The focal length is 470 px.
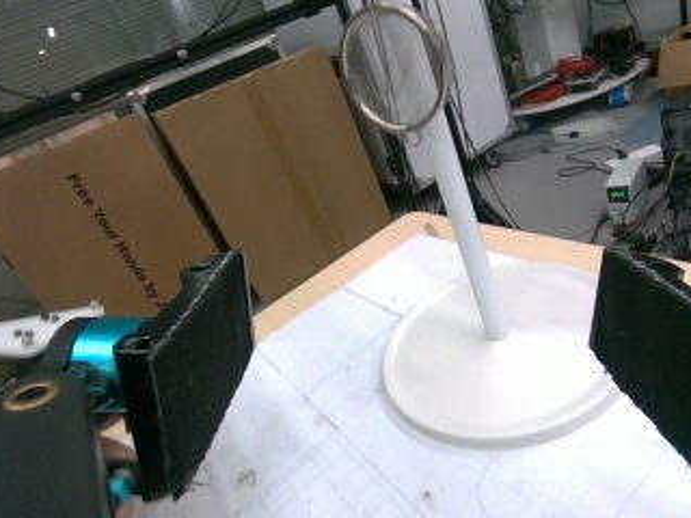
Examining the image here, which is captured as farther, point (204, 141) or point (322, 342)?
point (204, 141)

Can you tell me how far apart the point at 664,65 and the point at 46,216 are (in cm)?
278.3

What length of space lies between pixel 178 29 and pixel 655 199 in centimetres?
243.2

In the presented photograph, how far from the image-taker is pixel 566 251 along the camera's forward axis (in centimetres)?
49.6

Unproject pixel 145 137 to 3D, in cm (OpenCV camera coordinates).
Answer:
(-75.3, -46.2, 181.8)

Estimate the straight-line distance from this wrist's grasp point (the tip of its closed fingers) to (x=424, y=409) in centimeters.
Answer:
26.6

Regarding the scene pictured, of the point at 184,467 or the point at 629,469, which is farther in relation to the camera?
the point at 629,469

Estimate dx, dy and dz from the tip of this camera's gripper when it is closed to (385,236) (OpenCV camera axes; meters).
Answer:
(0.046, -0.041, 0.601)

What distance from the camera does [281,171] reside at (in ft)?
6.84

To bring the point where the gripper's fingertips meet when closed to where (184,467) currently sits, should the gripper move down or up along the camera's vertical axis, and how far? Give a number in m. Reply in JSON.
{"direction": "down", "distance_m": 0.026}

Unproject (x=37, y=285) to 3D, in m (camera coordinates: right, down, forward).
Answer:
(-1.095, 0.096, 1.733)

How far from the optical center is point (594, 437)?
28.6cm

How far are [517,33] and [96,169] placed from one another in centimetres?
241.8

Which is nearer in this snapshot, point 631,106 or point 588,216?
point 588,216

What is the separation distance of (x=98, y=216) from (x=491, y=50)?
6.664 feet

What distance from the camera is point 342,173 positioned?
2.22 m

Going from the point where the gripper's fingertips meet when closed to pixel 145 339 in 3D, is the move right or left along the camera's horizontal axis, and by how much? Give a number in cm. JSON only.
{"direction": "left", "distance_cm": 4.4}

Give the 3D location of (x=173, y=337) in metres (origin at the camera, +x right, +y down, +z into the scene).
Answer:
(-0.026, 0.012, 0.072)

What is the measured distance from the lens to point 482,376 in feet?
1.16

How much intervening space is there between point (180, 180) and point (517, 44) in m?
2.13

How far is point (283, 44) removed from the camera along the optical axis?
2279 mm

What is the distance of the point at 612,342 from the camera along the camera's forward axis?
0.287 feet

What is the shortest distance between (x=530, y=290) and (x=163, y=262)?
1765 millimetres

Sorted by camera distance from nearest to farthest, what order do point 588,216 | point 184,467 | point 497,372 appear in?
point 184,467, point 497,372, point 588,216

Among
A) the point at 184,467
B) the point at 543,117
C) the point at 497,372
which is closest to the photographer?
the point at 184,467

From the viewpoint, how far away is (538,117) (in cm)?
282.8

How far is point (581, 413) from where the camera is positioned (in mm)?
293
